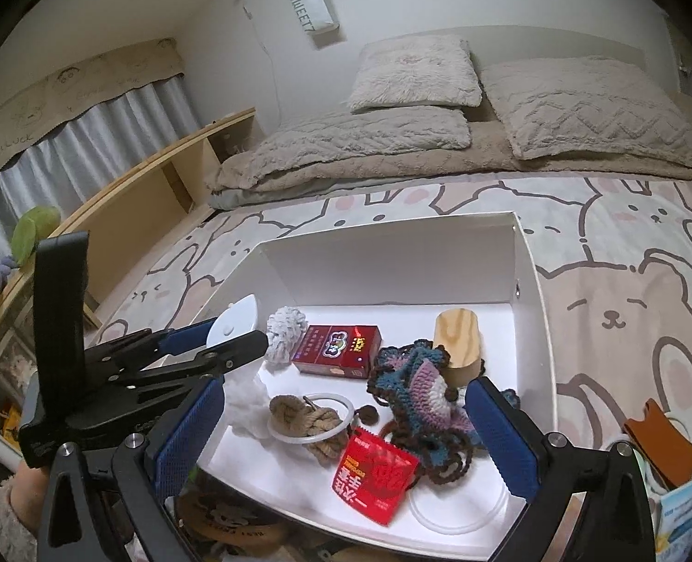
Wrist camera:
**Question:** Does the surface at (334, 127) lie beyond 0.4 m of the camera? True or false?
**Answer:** True.

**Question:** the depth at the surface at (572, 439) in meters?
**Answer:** It's 0.154 m away.

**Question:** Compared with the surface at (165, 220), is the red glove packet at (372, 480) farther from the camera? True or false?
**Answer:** False.

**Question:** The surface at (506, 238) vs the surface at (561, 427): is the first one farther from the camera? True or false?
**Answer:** True.

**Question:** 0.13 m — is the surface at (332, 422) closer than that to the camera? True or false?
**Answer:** False.

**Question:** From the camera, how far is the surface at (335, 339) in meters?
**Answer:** About 0.312 m from the camera.

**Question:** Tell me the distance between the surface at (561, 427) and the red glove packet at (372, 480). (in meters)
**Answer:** About 0.167 m, straight-line.

